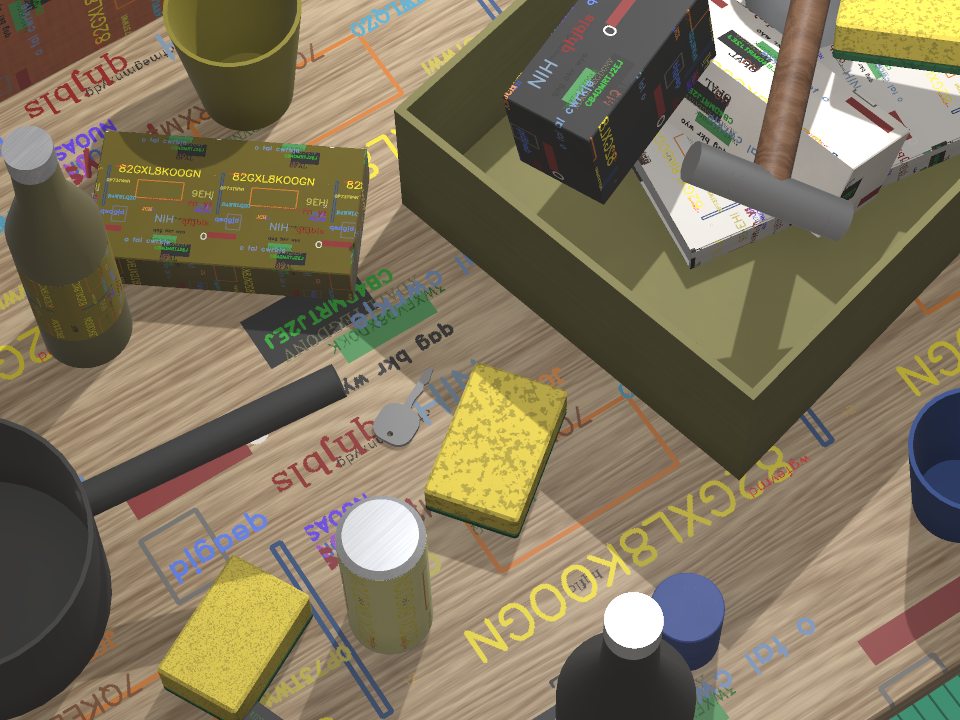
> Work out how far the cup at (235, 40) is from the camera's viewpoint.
About 1.80 m.
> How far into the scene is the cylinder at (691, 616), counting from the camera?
About 1.57 m.
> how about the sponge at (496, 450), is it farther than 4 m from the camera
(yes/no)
No.
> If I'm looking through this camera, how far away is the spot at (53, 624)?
About 1.53 m.
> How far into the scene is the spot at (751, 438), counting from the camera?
About 1.62 m.
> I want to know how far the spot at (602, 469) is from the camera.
About 1.68 m.
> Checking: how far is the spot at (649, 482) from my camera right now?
About 1.67 m.
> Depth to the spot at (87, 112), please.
About 1.80 m.
